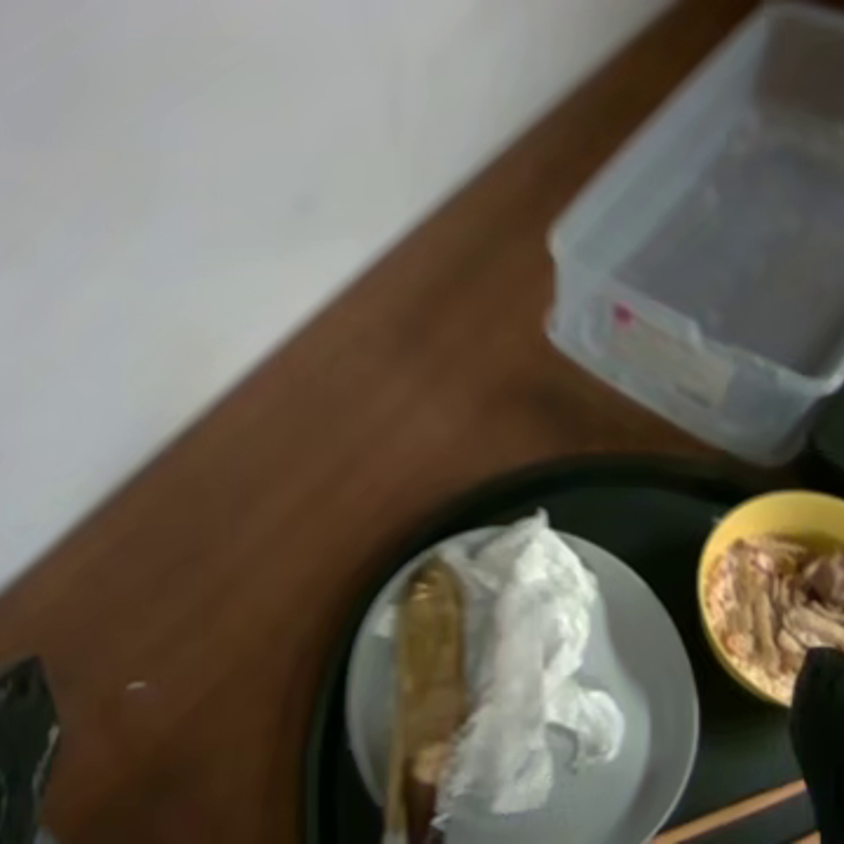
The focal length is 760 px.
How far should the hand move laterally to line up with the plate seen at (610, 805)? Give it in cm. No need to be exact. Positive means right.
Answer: 9
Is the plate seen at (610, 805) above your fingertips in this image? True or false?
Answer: false
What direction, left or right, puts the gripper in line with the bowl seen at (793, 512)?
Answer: right
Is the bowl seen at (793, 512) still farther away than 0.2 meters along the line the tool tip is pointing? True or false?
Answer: true
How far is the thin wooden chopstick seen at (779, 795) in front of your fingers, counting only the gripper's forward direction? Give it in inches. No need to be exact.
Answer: 8
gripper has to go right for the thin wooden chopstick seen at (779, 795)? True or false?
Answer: true
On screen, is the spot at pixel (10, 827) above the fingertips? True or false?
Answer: false
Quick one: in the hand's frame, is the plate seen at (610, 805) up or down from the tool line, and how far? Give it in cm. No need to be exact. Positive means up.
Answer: -28
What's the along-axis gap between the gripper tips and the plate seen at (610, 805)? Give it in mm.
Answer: 195
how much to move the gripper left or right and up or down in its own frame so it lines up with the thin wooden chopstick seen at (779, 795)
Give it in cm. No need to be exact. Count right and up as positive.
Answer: (18, -27)
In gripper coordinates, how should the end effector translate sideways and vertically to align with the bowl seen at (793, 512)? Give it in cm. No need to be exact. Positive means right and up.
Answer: (21, -16)
